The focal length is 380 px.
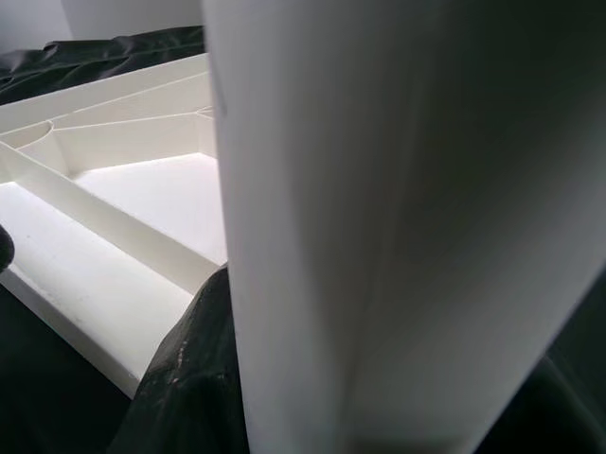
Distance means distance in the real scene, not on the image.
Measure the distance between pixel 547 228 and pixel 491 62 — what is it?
25mm

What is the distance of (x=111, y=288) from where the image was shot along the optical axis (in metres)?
0.16

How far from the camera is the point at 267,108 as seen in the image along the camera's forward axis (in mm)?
58

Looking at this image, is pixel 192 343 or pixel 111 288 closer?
pixel 192 343

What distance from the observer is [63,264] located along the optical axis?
0.17 m

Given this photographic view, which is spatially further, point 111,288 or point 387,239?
point 111,288

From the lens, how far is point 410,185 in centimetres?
5.0

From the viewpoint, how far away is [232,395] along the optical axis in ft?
0.19

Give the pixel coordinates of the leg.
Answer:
(378,217)

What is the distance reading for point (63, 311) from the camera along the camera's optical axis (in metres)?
0.15

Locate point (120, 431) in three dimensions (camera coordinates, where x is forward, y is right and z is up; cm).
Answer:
(5.4, -2.6, -3.0)

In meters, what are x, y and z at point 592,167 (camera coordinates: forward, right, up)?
(0.049, 0.038, 0.007)

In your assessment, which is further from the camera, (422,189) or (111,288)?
(111,288)

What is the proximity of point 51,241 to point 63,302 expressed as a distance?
0.164 feet

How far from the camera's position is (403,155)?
4.9 cm

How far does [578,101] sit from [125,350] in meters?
0.15

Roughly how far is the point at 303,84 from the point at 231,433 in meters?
0.05

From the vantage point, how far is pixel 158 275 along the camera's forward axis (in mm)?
169
